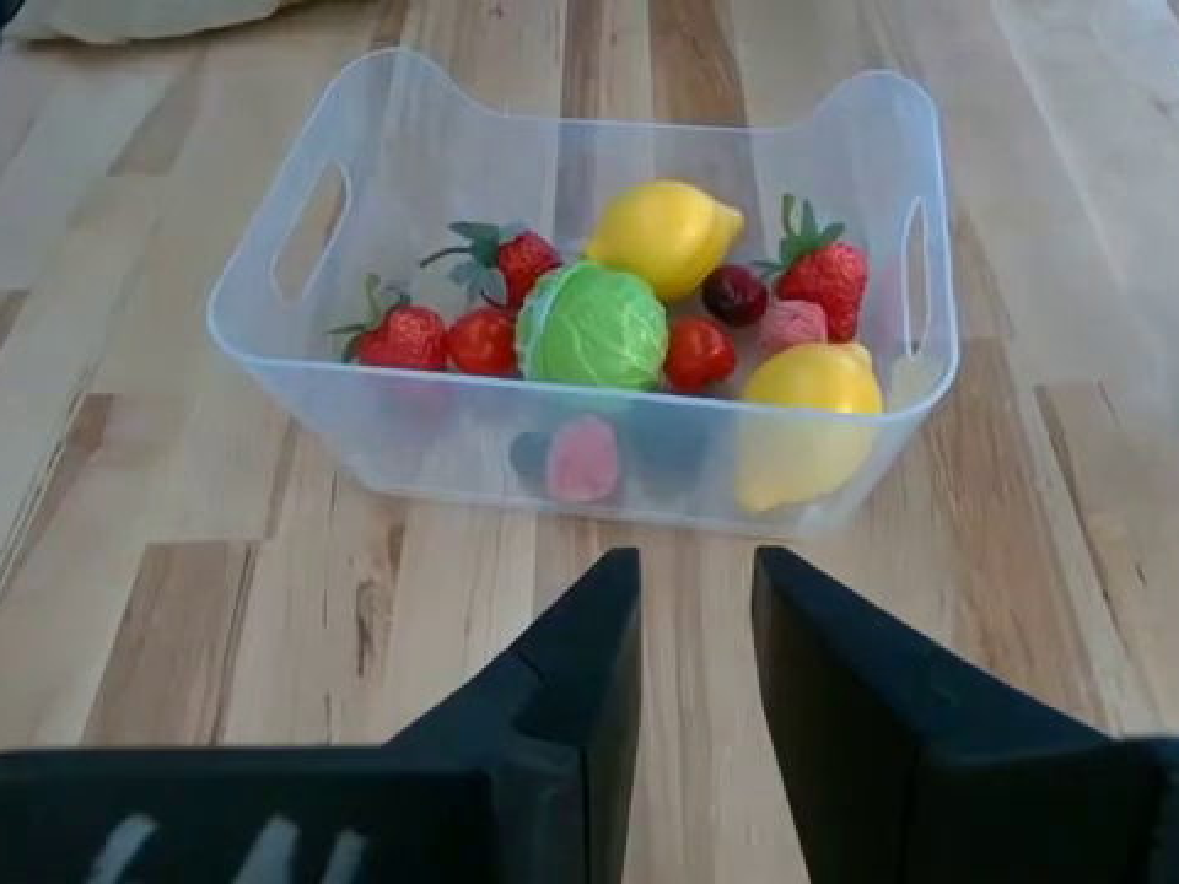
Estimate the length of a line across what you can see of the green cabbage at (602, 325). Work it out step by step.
Actual span ≈ 4.9 cm
Edge pixels: (518, 316), (667, 332)
Span in the image = √((667 − 518)² + (332 − 316)²) = 150 px
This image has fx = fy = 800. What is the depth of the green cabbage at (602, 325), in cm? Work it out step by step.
Depth = focal length × actual span / span in the image = 800 × 4.9 / 150 = 26.1 cm
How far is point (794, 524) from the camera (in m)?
0.251
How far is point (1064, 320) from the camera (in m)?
0.304
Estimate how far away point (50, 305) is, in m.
0.327
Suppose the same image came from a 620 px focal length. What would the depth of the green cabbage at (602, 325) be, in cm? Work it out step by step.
Depth = focal length × actual span / span in the image = 620 × 4.9 / 150 = 20.3 cm
